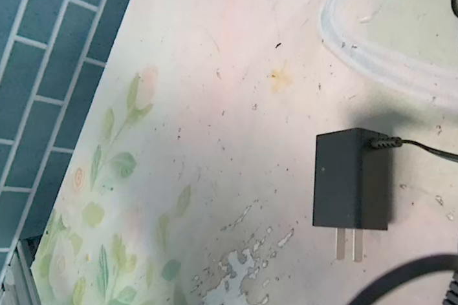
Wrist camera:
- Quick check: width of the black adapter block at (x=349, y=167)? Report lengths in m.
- 0.042 m
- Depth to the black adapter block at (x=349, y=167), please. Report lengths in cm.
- 23.3 cm
